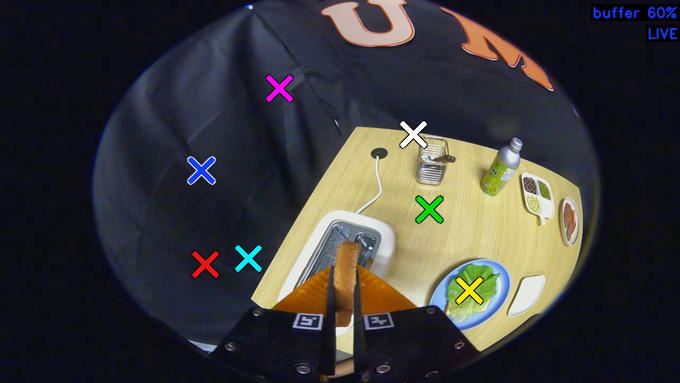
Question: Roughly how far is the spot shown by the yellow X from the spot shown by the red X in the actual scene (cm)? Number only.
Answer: 92.5

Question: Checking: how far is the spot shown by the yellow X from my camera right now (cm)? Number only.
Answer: 23.9

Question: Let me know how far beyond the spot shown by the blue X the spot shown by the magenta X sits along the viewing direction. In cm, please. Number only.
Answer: 9.6

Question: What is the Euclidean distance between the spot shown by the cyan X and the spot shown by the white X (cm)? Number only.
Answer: 97.1

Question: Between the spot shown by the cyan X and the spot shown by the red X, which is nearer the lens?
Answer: spot shown by the red X

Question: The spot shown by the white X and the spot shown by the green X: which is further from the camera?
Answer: spot shown by the white X

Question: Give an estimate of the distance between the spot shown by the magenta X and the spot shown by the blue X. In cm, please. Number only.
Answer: 51.6

